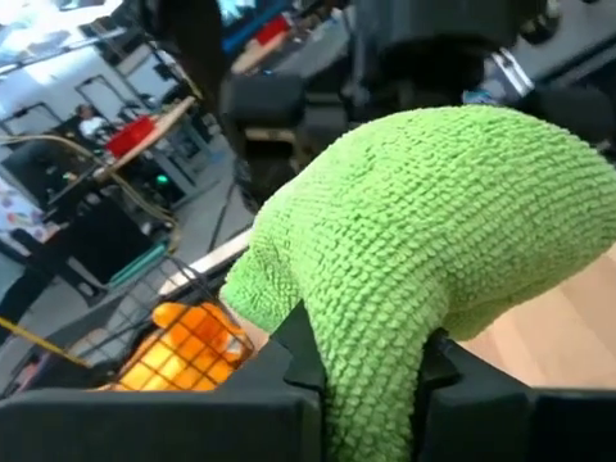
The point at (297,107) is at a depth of 0.20 m.
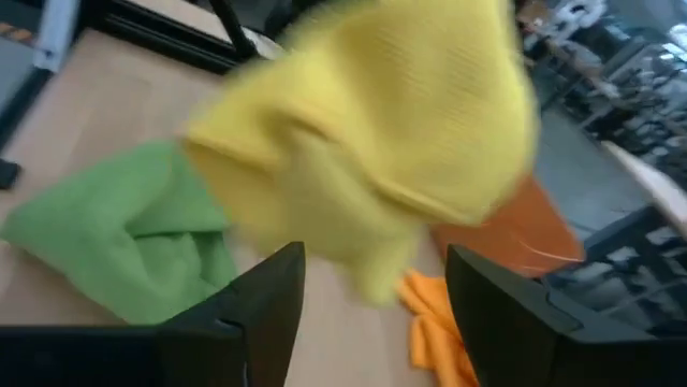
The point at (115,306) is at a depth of 0.23 m.
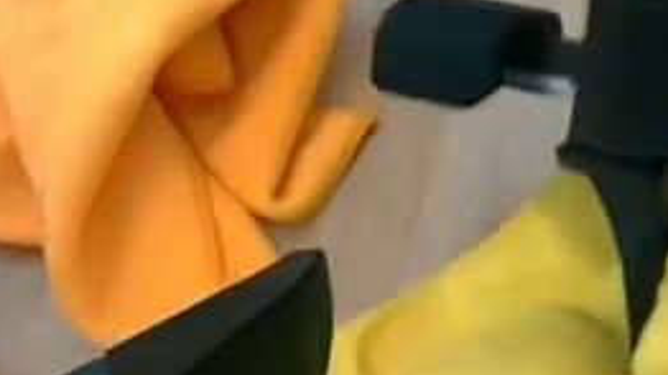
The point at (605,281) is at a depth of 0.24 m.
